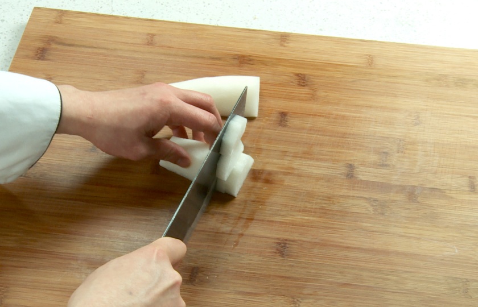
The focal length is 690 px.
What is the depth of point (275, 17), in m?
1.050
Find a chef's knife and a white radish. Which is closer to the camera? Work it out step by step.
Chef's knife: at (201, 184), depth ≈ 77.2 cm
White radish: at (227, 91), depth ≈ 85.5 cm
Compare the depths: 77.2 < 85.5
Answer: chef's knife
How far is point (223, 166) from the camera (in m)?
0.793
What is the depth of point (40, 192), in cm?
82.4
